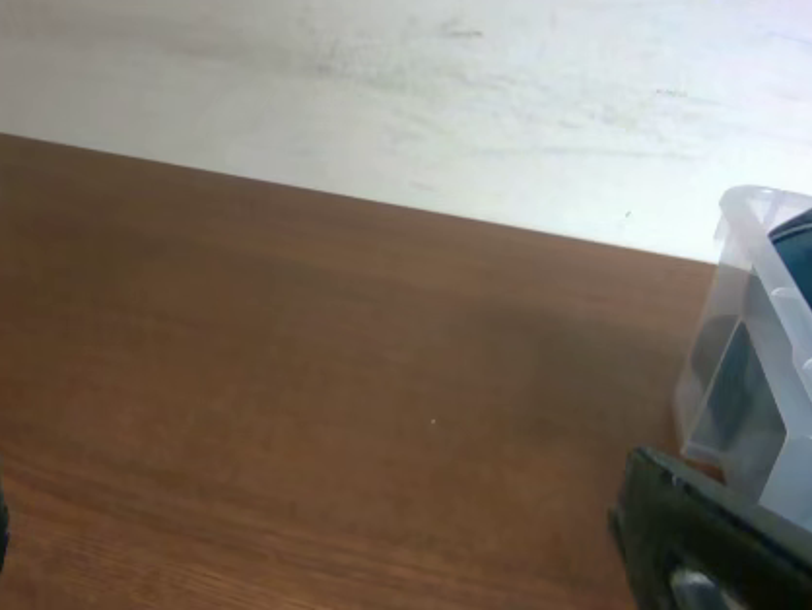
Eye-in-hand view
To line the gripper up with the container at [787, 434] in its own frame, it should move 189 millimeters to the right and 100 millimeters down.
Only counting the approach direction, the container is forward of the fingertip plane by 124 millimeters.
